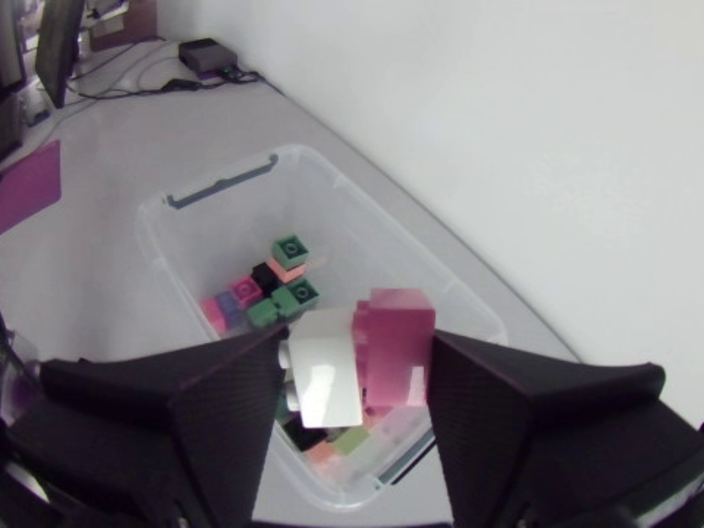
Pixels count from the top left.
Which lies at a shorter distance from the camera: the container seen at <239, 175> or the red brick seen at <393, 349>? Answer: red brick
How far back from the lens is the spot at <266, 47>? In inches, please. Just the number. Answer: 28.6
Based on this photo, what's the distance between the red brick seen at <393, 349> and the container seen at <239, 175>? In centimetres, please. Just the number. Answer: 26.3
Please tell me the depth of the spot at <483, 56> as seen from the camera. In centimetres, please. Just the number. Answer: 37.6
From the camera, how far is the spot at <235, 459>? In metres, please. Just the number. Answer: 0.064
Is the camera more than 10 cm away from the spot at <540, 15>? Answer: Yes.
